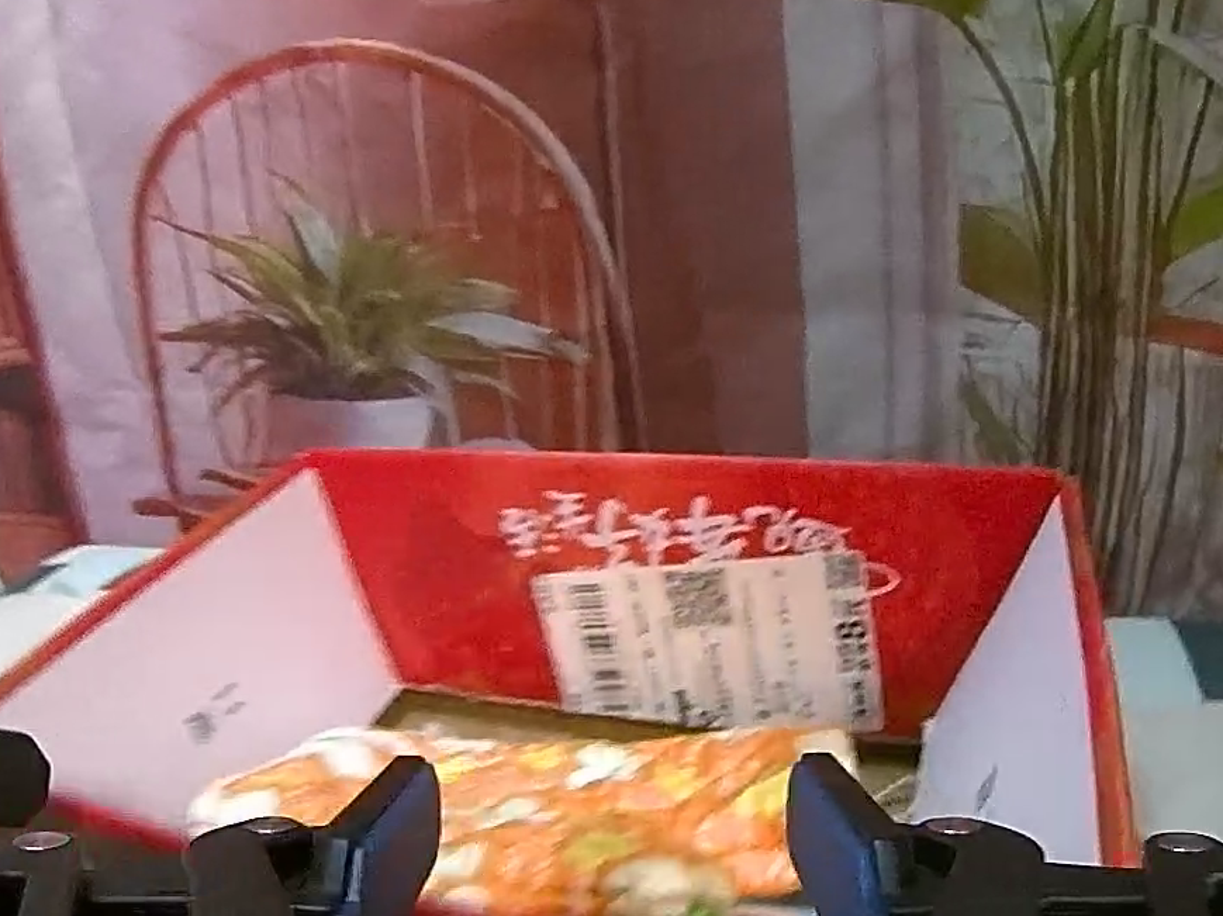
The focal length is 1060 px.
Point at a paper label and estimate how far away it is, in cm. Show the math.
Location: (769, 640)
Edges: (553, 661), (874, 639)
Size in pixels = √((874 - 553)² + (661 - 639)²) = 322 px
Actual size ≈ 13.0 cm
Distance from the camera = focal length × actual size / size in pixels = 1060 × 13.0 / 322 = 42.8 cm
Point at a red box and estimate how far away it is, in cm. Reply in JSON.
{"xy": [369, 577], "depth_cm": 44.6}
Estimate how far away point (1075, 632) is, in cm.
26.3
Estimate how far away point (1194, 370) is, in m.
0.53
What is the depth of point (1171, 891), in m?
0.08
